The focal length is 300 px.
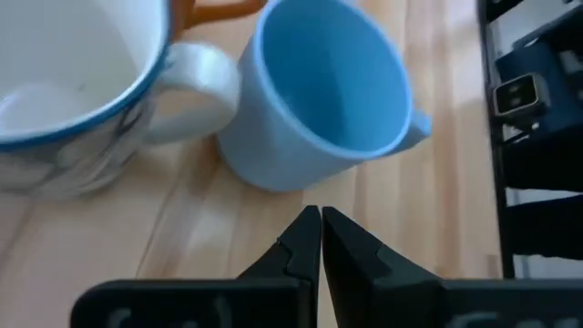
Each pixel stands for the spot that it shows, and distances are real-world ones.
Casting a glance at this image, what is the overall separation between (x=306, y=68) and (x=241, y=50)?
0.183 feet

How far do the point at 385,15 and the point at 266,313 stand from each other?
344 mm

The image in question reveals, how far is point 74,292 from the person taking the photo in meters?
0.141

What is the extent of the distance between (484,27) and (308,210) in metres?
0.463

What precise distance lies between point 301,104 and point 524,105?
277 millimetres

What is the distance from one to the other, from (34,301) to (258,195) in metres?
0.122

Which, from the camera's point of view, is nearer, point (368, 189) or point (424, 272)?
point (424, 272)

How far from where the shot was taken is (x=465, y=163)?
316 mm

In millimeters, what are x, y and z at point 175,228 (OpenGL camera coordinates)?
(-68, -35, -169)

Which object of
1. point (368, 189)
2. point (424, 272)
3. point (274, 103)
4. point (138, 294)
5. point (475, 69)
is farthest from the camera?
point (475, 69)

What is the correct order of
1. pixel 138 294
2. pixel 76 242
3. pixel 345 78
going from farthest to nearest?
1. pixel 345 78
2. pixel 76 242
3. pixel 138 294

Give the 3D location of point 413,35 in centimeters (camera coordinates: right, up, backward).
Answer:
(13.3, 14.8, -32.6)

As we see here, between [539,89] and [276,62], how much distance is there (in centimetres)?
31.3

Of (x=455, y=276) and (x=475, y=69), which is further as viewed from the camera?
(x=475, y=69)

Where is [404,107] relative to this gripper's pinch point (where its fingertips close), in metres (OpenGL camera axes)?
(0.045, 0.050, -0.039)

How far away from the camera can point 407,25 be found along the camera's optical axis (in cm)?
32.5

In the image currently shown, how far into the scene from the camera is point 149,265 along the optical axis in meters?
0.159

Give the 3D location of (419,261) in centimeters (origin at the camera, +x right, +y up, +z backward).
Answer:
(10.8, -8.1, -25.2)

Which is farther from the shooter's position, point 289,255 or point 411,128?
point 411,128

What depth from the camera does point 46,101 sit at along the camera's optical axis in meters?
0.153

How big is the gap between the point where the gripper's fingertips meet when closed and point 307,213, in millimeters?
13

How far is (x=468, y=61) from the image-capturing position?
1.215ft

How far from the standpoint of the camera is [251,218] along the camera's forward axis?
192 mm

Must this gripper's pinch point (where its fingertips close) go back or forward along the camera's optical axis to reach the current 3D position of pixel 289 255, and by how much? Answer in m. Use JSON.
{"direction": "back", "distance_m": 0.042}

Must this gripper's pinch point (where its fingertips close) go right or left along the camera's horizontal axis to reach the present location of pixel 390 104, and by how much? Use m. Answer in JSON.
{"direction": "right", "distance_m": 0.041}

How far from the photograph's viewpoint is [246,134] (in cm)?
14.8

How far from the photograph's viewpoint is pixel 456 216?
0.949ft
